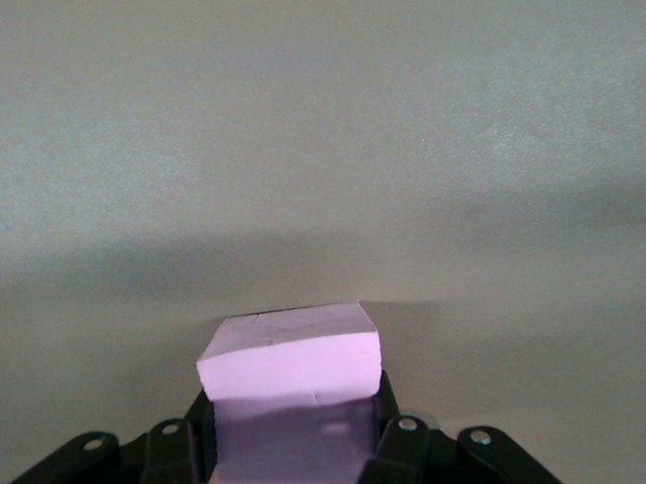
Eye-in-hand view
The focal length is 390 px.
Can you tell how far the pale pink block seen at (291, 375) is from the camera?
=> approximately 12.6 cm
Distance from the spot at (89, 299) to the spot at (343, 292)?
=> approximately 13.2 cm
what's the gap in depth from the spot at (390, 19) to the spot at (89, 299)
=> approximately 2.8 cm
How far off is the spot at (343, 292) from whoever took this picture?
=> approximately 19.0 cm
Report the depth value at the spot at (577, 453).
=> approximately 19.2 cm
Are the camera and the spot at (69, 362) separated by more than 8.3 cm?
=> yes
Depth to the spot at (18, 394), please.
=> approximately 21.1 cm
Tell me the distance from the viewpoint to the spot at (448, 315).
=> approximately 18.8 cm
